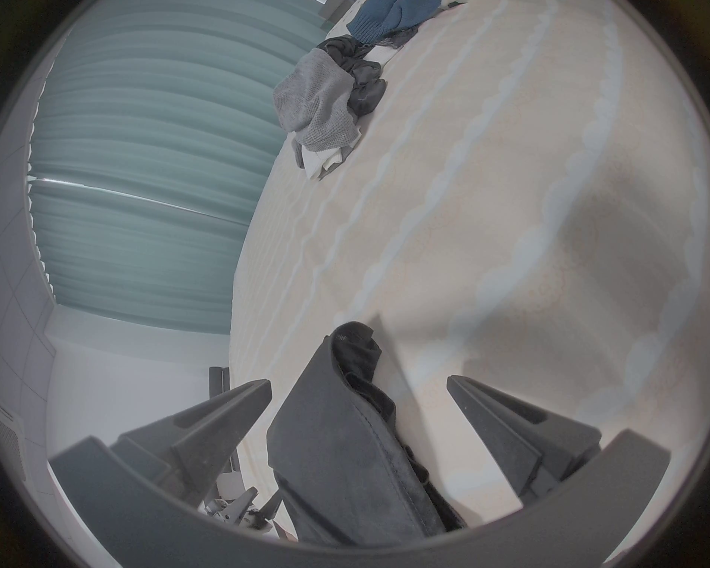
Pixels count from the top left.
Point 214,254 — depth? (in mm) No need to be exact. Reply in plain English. It's roughly 1486 millimeters from the lens.
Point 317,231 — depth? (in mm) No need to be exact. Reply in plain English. It's roughly 260 millimeters from the lens.
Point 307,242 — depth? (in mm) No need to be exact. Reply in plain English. It's roughly 282 millimeters from the lens.
